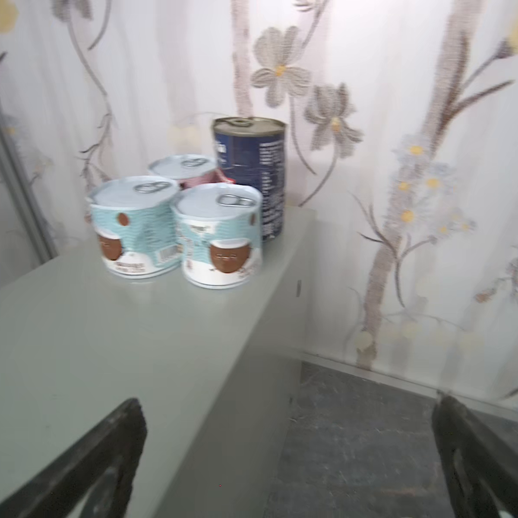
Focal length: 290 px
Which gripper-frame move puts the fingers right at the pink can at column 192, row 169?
left by 99 mm, up by 18 mm and forward by 254 mm
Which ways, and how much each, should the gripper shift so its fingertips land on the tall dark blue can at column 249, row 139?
left by 31 mm, up by 52 mm and forward by 209 mm
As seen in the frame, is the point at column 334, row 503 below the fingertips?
yes
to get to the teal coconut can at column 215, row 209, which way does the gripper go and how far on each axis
left by 56 mm, up by 8 mm and forward by 164 mm
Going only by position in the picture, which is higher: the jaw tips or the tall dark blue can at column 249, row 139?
the tall dark blue can at column 249, row 139
